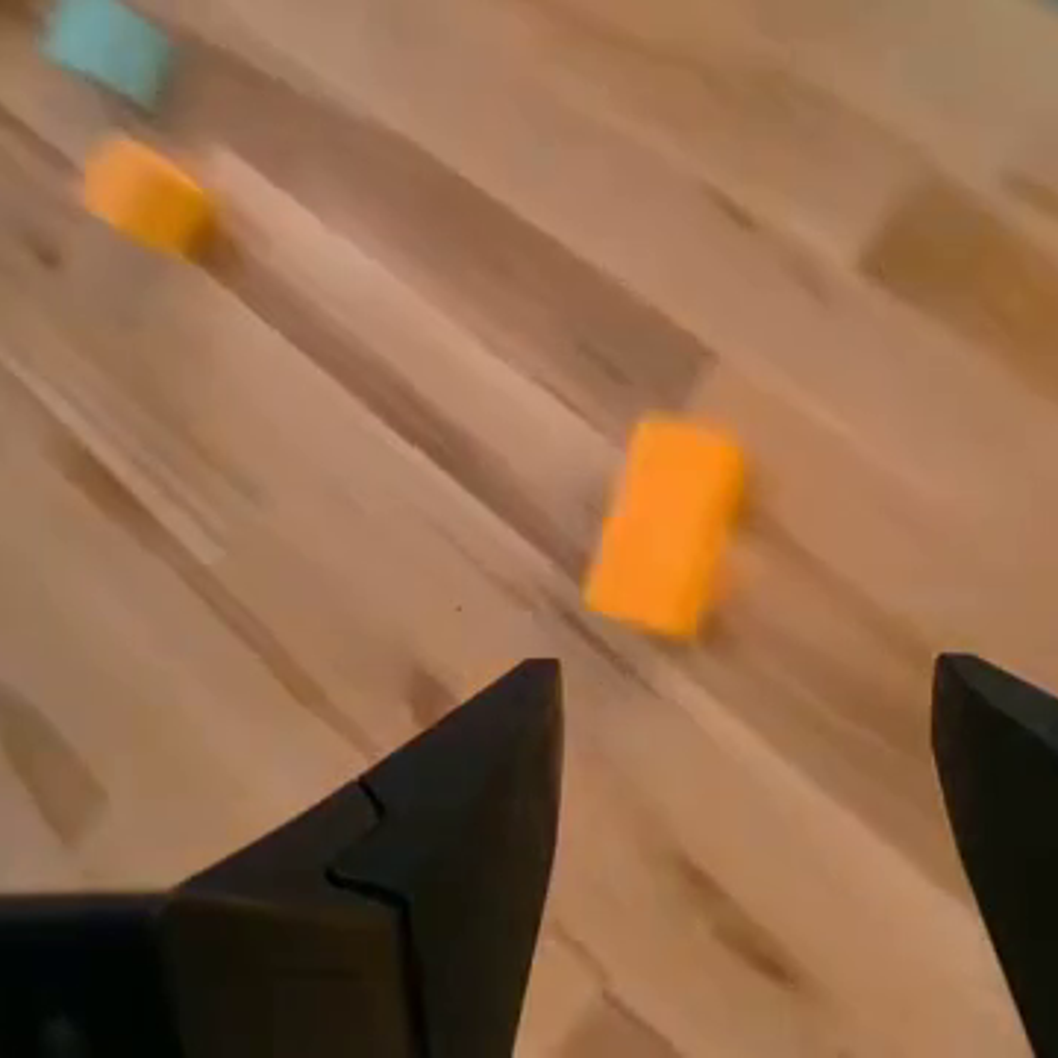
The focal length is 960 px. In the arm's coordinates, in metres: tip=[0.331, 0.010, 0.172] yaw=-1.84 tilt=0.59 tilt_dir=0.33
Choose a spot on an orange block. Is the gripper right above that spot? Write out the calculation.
Orange block: pixel (671, 524)
Where the gripper would land: (927, 664)
Gap right in the picture ≈ -0.068 m
Gap up in the picture ≈ 0.040 m
Picture right, in the arm's axes = (cos(yaw), sin(yaw)) = (cos(-1.84), sin(-1.84)) = (-0.266, -0.964)
Picture up, in the arm's axes = (-sin(yaw), cos(yaw)) = (0.964, -0.266)
Move = gap right × picture right + gap up × picture up = -0.068 × (-0.266, -0.964) + 0.040 × (0.964, -0.266) = (0.057, 0.055) m
Goal = tip + move = (0.331, 0.010) + (0.057, 0.055) = (0.388, 0.065) m
Length of the move = √(0.057² + 0.055²) = 0.079 m
Lined up (within 0.02 m)? 0.079 ≥ 0.02, so no
